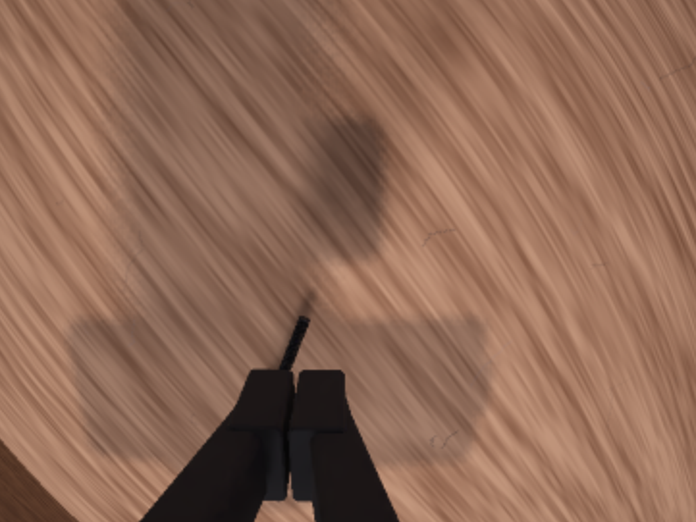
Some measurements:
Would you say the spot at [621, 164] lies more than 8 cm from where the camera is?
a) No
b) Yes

b

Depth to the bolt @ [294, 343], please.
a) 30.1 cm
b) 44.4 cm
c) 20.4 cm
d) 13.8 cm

d

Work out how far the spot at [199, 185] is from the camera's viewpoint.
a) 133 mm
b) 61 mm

a

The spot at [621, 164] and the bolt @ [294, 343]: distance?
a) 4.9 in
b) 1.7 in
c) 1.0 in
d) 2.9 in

a

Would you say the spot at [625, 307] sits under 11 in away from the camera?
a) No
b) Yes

b

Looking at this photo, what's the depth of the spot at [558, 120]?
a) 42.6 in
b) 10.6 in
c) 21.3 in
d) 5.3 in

d

